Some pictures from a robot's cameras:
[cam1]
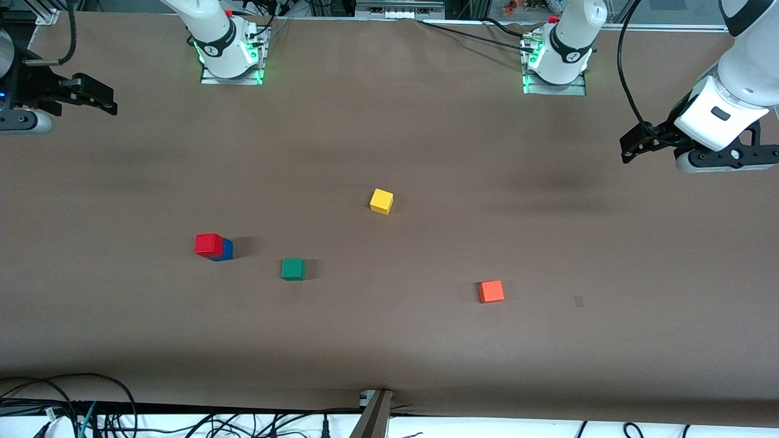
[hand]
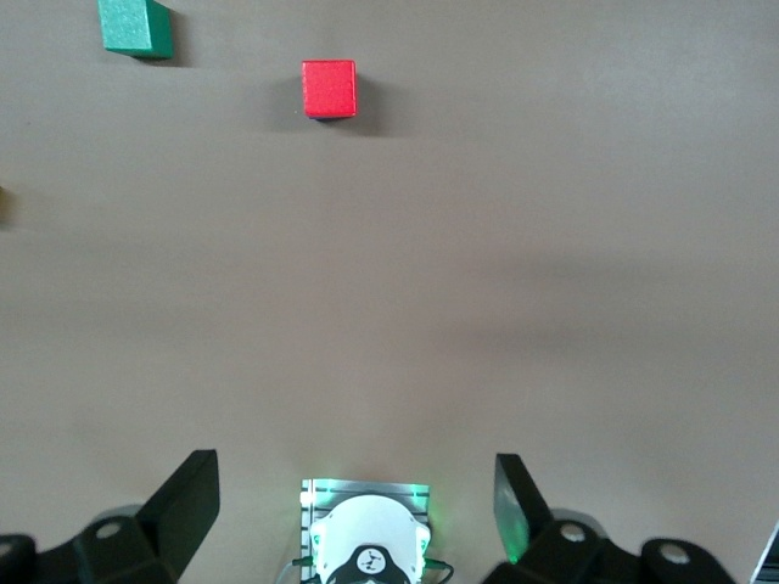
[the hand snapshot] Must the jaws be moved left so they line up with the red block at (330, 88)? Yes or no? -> yes
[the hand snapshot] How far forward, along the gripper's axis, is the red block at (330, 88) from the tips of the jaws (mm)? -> 324
